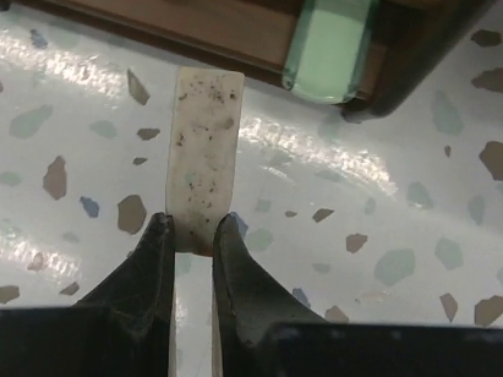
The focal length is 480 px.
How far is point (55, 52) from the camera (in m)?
0.234
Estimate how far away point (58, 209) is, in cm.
23.5
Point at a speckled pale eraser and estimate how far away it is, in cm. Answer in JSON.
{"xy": [207, 107], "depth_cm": 14.5}
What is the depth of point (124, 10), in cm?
18.7
